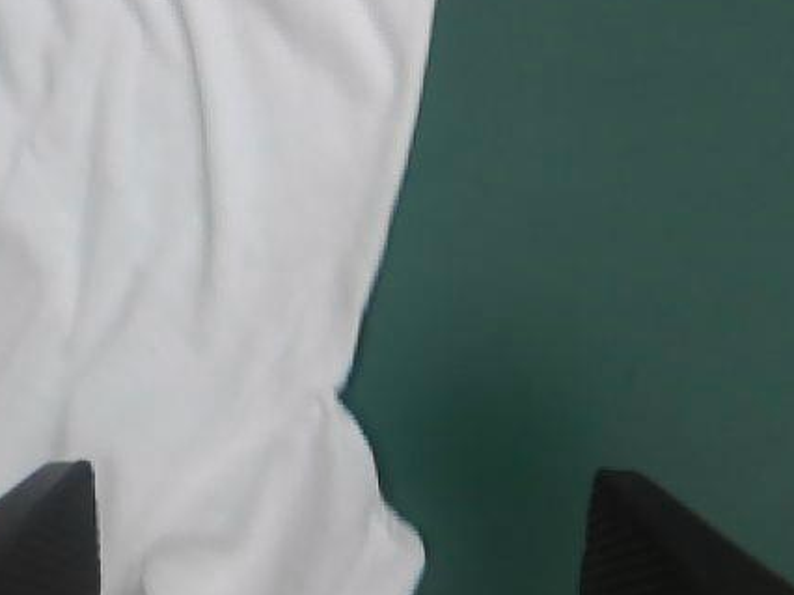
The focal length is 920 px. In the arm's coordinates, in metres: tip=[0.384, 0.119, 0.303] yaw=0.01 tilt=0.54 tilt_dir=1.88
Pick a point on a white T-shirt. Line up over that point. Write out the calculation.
White T-shirt: at (75, 135)
Spot straight below the gripper: (437, 466)
Error right in the image ≈ -0.146 m
Error up in the image ≈ 0.128 m
Image right, in the arm's axes = (cos(yaw), sin(yaw)) = (cos(0.01), sin(0.01)) = (1.000, 0.010)
Image up, in the arm's axes = (-sin(yaw), cos(yaw)) = (-0.010, 1.000)
Move = error right × image right + error up × image up = -0.146 × (1.000, 0.010) + 0.128 × (-0.010, 1.000) = (-0.147, 0.127) m
Goal = tip + move = (0.384, 0.119) + (-0.147, 0.127) = (0.237, 0.246) m
Length of the move = √((-0.147)² + 0.127²) = 0.194 m
Lined up before the move (within 0.02 m)? 0.194 ≥ 0.02, so no
